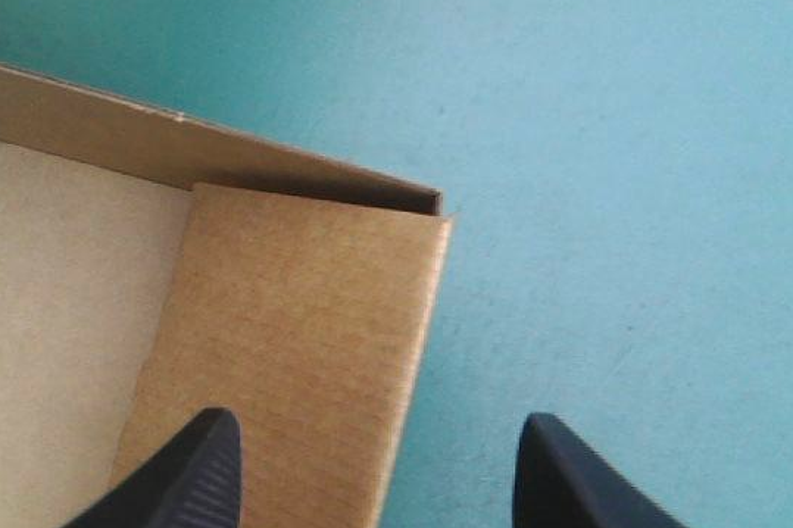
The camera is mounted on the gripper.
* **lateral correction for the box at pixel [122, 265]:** left by 4 inches
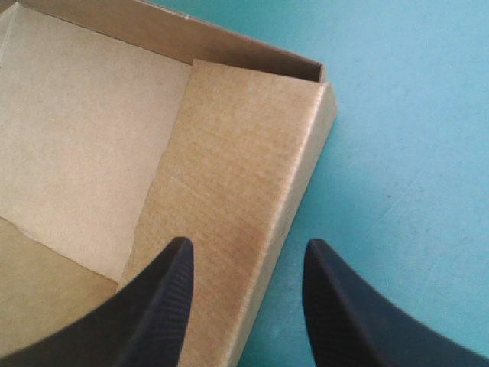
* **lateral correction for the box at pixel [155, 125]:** left by 3 inches
